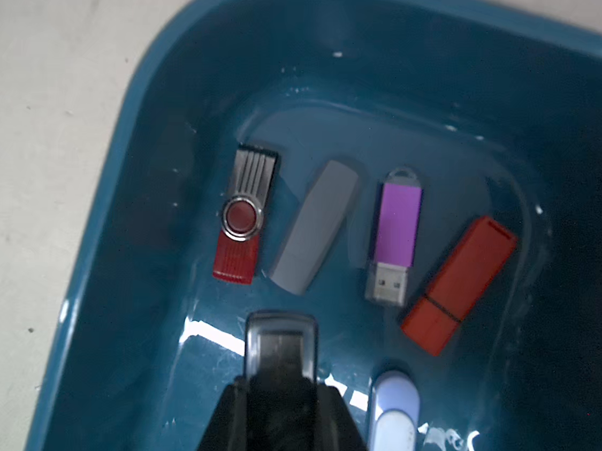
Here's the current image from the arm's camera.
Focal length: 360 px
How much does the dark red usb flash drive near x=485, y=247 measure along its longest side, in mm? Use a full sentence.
Tip to tip, the dark red usb flash drive near x=485, y=247 measures about 56 mm.
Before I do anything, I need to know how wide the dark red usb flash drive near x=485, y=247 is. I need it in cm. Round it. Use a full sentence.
The width across the dark red usb flash drive near x=485, y=247 works out to 2 cm.
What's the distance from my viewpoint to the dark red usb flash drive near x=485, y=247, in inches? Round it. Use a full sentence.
The distance between the lens and the dark red usb flash drive near x=485, y=247 is 6 in.
